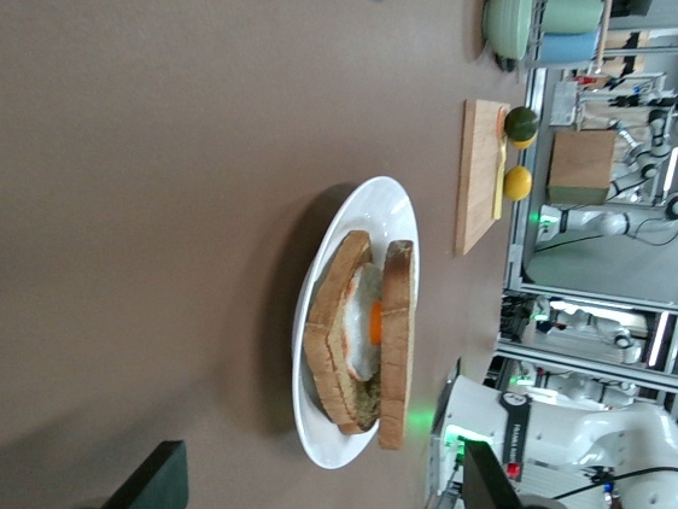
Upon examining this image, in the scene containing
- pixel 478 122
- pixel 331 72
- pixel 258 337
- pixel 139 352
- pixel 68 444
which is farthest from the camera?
pixel 478 122

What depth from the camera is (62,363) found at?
0.175 meters

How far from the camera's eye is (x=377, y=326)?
343 mm

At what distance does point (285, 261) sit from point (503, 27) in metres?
0.592

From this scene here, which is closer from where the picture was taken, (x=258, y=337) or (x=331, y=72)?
(x=258, y=337)

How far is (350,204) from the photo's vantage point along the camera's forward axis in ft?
1.027

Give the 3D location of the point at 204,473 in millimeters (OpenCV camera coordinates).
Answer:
(-74, 121, 255)

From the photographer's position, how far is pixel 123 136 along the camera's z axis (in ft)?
0.615

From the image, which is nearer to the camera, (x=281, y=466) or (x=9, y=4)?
(x=9, y=4)

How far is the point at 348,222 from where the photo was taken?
0.341m

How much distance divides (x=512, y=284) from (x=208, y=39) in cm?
204.6

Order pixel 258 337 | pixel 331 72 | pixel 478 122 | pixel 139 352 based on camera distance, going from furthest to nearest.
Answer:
pixel 478 122, pixel 331 72, pixel 258 337, pixel 139 352

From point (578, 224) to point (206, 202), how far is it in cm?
264.5

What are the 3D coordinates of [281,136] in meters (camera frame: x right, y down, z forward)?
(-0.034, -0.070, 0.283)

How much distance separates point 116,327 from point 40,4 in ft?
0.383

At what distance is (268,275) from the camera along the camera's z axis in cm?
28.8

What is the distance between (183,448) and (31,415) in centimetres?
6.2

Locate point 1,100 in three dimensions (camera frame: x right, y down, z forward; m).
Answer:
(-0.104, -0.047, 0.149)

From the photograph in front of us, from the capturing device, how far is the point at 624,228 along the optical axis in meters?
2.371

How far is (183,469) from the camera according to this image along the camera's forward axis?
0.488 ft

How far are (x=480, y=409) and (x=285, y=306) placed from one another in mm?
620

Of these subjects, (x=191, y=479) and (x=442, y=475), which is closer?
(x=191, y=479)

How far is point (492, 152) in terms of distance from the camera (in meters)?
0.850
